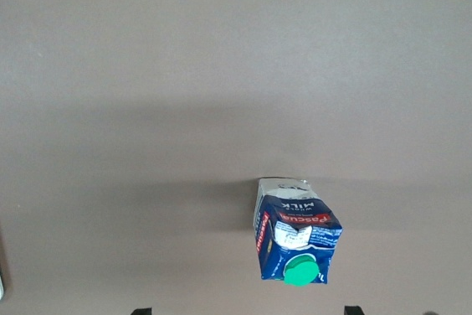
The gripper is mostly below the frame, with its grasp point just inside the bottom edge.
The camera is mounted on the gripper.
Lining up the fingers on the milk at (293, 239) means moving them 3.3 cm right and 0.4 cm up.
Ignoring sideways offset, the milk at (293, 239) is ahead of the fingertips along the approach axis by 13.1 cm.
